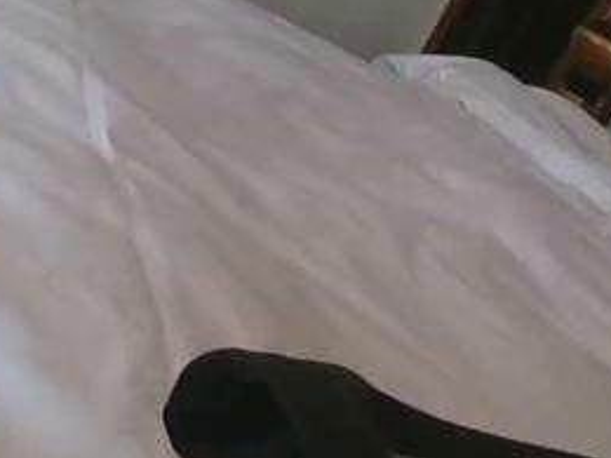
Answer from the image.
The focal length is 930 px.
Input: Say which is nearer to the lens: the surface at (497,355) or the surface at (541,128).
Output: the surface at (497,355)
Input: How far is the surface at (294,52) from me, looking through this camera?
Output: about 114.6 cm
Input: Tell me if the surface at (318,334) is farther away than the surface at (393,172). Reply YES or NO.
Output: NO
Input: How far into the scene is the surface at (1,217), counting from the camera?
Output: about 39.2 cm
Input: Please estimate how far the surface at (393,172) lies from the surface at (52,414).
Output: about 57.6 cm
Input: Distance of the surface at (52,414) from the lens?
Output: about 29.6 cm
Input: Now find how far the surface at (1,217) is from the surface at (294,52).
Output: about 79.1 cm
